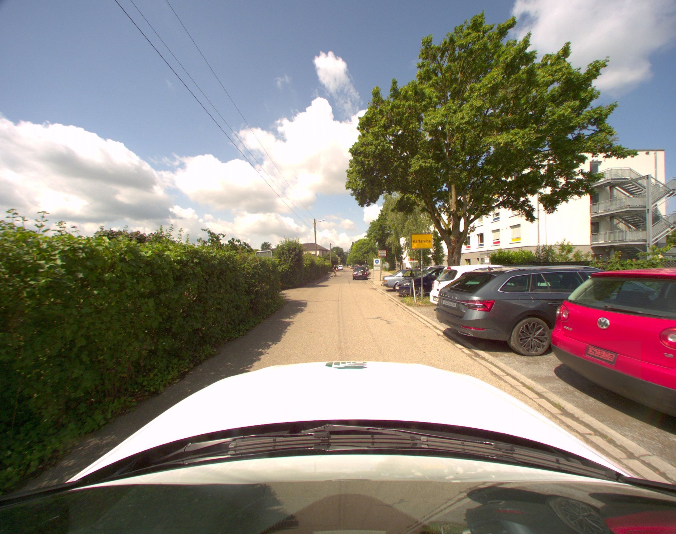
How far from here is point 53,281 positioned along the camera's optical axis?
2.18 metres

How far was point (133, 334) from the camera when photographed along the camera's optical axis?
9.99 ft

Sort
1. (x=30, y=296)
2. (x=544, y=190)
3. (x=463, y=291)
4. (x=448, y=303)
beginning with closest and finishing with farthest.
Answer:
(x=30, y=296) < (x=463, y=291) < (x=448, y=303) < (x=544, y=190)

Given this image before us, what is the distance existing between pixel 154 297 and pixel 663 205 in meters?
39.8

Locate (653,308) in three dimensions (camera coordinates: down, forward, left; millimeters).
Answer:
(410, 2428, -2984)

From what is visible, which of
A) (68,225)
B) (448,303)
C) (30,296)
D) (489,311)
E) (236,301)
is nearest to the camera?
(30,296)

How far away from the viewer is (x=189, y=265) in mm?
4547

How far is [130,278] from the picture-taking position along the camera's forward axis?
2922 mm

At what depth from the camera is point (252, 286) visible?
7062 mm

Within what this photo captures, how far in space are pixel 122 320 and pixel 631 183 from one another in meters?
35.7

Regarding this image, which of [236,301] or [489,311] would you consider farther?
[236,301]

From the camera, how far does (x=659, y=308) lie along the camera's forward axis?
2505mm

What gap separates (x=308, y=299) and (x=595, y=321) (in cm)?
1035

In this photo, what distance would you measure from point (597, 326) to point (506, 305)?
1.61m

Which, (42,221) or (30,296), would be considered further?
(42,221)

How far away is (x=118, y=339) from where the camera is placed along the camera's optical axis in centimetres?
281

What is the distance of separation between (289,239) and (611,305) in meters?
17.2

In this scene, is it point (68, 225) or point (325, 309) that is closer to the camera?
point (68, 225)

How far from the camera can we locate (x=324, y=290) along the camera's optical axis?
16.4m

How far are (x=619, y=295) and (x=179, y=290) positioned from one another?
584 cm

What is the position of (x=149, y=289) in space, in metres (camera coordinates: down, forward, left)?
(0.30, 3.20, 2.45)

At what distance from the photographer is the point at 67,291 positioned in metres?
2.38

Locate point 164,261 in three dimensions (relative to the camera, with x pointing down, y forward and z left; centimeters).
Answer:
(-5, 356, 250)
